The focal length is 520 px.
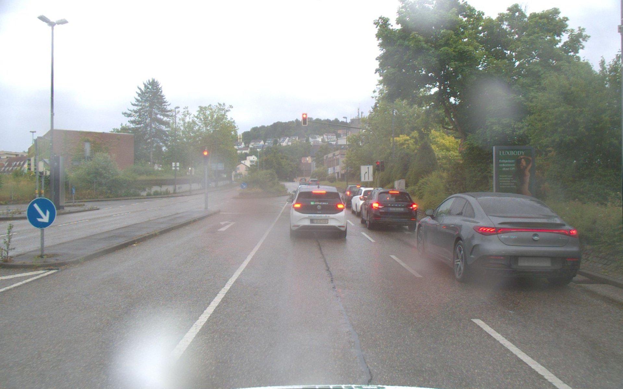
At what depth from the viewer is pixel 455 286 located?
8534 mm

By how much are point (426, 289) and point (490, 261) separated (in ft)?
3.60

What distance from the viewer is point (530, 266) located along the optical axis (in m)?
8.09

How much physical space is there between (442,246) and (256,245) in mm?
5526

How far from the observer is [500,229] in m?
8.24

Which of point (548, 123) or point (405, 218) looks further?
point (405, 218)

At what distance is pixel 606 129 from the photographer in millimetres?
13909

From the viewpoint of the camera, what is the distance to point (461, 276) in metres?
8.73

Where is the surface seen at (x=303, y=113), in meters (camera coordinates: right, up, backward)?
(-1.06, 6.00, -42.34)

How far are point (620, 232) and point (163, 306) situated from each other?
8.40 meters

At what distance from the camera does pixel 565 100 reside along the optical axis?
1516cm

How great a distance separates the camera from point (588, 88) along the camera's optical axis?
14238mm

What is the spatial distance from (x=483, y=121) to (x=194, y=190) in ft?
187

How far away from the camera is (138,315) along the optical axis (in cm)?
625

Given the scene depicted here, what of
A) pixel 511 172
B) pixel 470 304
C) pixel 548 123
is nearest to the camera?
pixel 470 304

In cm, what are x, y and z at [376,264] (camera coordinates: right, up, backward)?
(122, -143, -1071)

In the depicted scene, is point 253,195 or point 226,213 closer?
point 226,213

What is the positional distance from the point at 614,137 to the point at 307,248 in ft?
28.4

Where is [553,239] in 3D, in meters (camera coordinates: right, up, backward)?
(3.68, -0.71, -8.12)

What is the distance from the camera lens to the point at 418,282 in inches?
343

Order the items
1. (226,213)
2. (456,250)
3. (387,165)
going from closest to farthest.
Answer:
(456,250) < (226,213) < (387,165)

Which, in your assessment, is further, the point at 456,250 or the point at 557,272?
the point at 456,250

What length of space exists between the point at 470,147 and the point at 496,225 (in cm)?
1433
